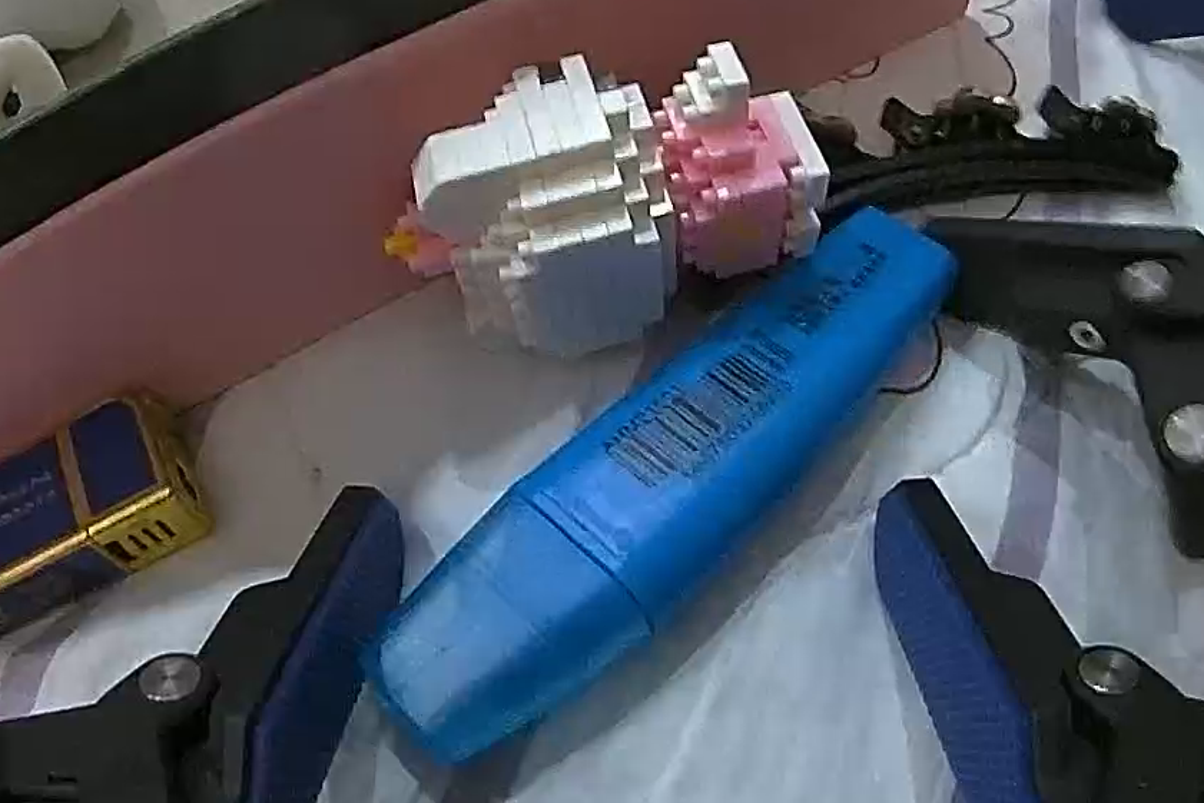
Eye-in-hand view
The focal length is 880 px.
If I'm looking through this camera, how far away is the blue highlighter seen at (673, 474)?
The depth is 10.8 cm.
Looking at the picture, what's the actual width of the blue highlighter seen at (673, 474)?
Close to 2.5 cm.
